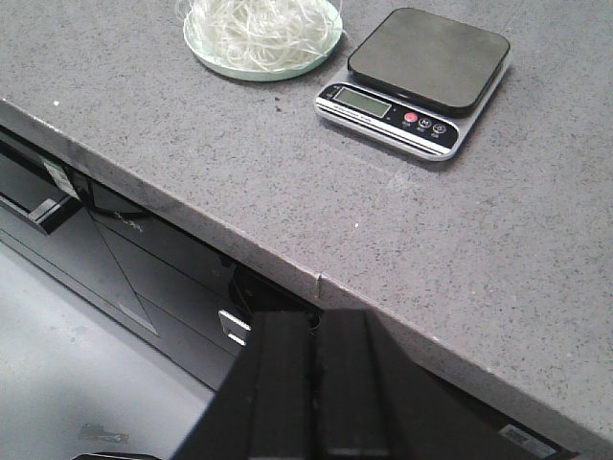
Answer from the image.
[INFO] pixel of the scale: 417,81
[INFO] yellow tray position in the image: No yellow tray in view.
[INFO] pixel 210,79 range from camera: 52.3 centimetres.
